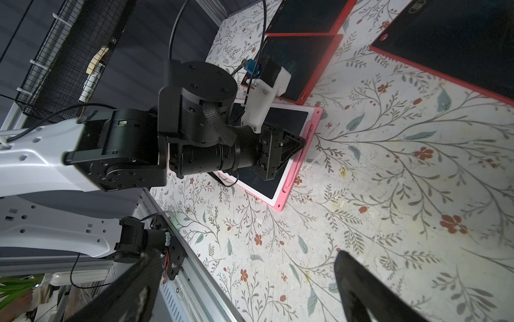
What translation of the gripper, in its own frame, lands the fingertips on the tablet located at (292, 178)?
0.073 meters to the right; 0.083 meters down; 0.205 meters forward
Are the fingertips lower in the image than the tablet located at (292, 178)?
yep
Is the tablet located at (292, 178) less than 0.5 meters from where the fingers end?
yep
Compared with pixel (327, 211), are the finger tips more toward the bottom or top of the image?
bottom
